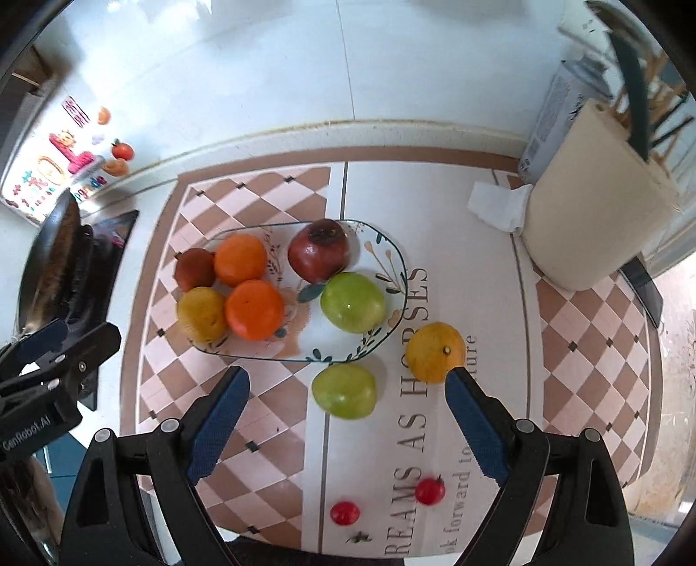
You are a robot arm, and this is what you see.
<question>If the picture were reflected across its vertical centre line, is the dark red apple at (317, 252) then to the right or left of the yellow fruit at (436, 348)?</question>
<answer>right</answer>
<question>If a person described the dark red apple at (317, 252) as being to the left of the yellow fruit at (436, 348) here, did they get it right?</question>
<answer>yes</answer>
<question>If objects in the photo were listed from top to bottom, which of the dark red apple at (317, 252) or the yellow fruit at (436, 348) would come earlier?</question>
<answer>the dark red apple</answer>
